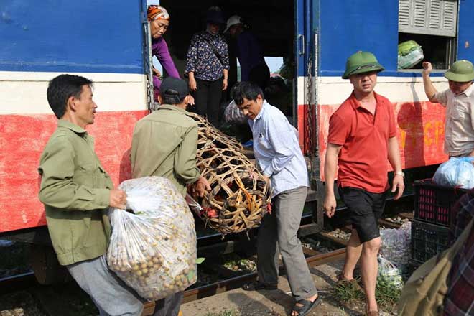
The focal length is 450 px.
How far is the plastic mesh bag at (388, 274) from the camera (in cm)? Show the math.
Edge pixels: (380, 254), (380, 285)
Actual span ≈ 26.2 cm
Span in pixels = 285 - 254 = 31 px
Distance = focal length · actual span / span in pixels = 450 · 26.2 / 31 = 380.3 cm
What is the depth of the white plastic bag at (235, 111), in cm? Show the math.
Edge pixels: (231, 100), (247, 121)
Actual span ≈ 30.0 cm
Span in pixels = √((247 - 231)² + (121 - 100)²) = 26 px
Distance = focal length · actual span / span in pixels = 450 · 30.0 / 26 = 519.2 cm
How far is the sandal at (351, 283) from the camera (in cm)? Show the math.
Edge pixels: (336, 276), (362, 290)
Actual span ≈ 24.6 cm
Span in pixels = √((362 - 336)² + (290 - 276)²) = 30 px
Distance = focal length · actual span / span in pixels = 450 · 24.6 / 30 = 369.0 cm
